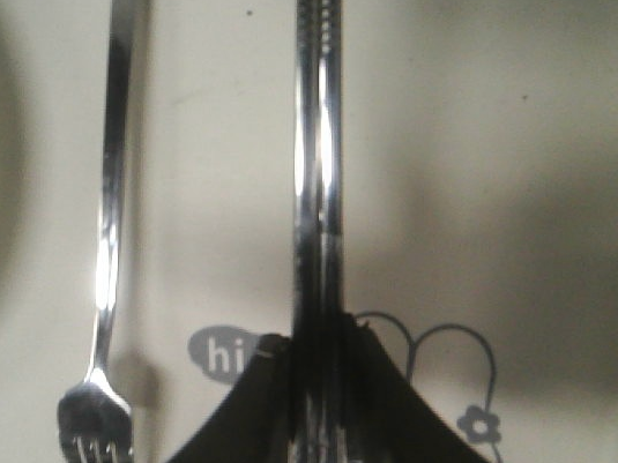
pixel (x=335, y=338) distance from lens: 12 centimetres
pixel (x=190, y=346) depth estimate: 17 centimetres
depth of pixel (x=550, y=344): 15 centimetres
distance camera to pixel (x=471, y=0): 14 centimetres
pixel (x=537, y=211)-pixel (x=77, y=305) closer to camera: pixel (x=537, y=211)
pixel (x=213, y=251) observed depth: 17 centimetres
